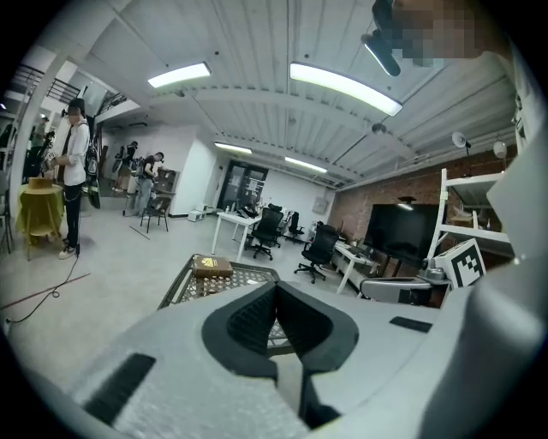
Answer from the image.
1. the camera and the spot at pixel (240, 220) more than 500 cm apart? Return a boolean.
false
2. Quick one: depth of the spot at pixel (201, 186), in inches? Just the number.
157.7
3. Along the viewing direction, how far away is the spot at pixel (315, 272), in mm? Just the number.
2447
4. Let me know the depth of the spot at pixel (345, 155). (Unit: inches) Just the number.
108.2
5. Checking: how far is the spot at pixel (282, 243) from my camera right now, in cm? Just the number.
422.6
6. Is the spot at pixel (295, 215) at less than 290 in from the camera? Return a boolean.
true
